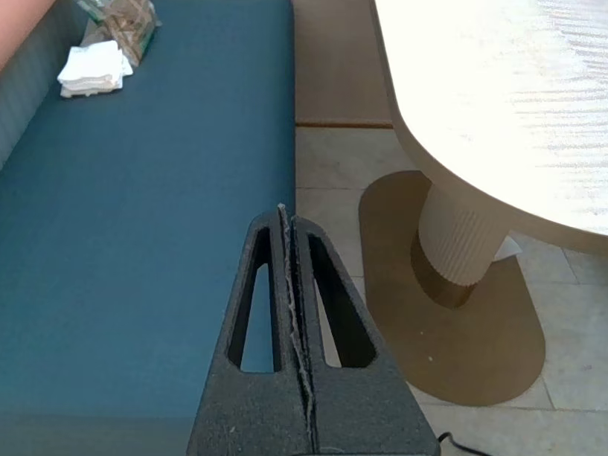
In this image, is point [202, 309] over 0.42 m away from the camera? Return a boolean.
true
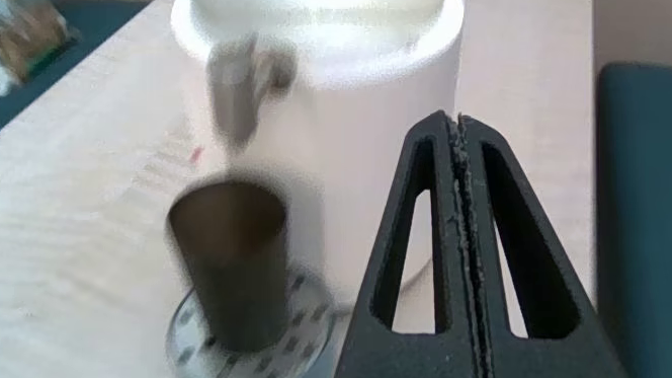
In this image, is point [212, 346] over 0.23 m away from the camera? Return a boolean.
true
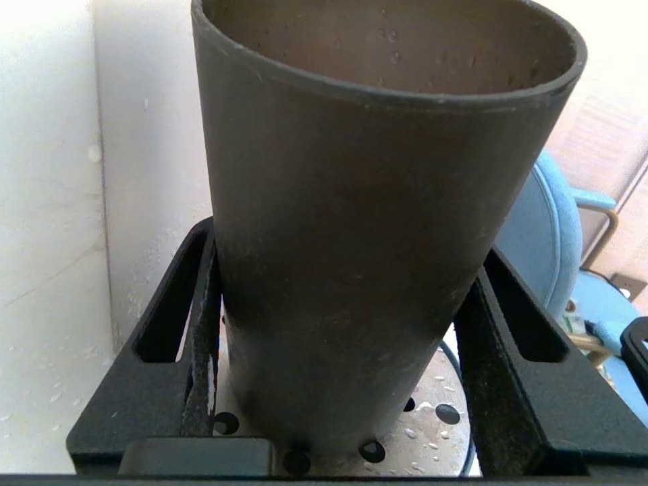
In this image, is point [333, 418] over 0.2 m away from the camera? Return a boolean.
false
